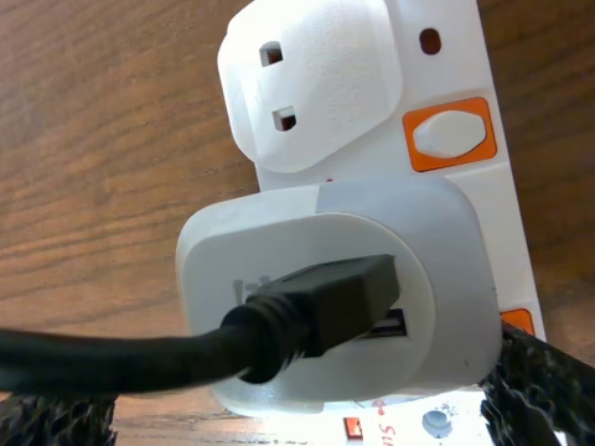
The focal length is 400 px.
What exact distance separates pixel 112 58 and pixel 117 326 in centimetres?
11.2

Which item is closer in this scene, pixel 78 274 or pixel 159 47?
pixel 159 47

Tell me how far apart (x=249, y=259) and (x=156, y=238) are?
0.299 feet

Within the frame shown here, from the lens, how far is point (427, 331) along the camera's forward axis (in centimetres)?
7.2

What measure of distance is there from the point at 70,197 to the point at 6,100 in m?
0.06

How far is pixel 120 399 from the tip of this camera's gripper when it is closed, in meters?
0.11

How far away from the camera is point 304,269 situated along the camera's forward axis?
2.84 inches

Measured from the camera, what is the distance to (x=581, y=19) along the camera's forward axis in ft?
0.36

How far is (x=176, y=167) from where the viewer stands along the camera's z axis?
0.15 meters

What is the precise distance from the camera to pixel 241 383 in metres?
0.09

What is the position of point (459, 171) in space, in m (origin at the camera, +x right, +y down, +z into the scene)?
(0.040, -0.013, 0.101)

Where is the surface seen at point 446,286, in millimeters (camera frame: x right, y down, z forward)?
(26, 11, 72)

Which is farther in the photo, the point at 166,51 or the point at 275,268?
the point at 166,51

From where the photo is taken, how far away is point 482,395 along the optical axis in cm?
10.4

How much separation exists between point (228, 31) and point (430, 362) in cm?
9.8

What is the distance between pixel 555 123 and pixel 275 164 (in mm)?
79

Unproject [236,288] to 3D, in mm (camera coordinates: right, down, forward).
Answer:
(-13, 13, 83)

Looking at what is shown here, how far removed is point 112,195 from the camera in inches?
6.48

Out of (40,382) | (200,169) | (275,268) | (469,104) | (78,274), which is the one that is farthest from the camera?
(78,274)

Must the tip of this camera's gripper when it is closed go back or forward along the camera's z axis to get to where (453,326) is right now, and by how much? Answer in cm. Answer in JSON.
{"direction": "back", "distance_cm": 2.3}

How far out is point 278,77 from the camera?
0.11 meters

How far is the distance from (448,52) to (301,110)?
38mm

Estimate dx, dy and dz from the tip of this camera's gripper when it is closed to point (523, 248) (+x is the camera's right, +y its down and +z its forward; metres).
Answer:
(0.061, -0.028, 0.008)

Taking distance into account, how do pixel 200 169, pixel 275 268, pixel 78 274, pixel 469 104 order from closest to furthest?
pixel 275 268 < pixel 469 104 < pixel 200 169 < pixel 78 274

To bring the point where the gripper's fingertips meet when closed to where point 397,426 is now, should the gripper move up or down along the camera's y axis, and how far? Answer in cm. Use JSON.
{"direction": "down", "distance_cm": 2.0}

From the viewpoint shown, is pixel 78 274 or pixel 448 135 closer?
pixel 448 135

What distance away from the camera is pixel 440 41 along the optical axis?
3.91 inches
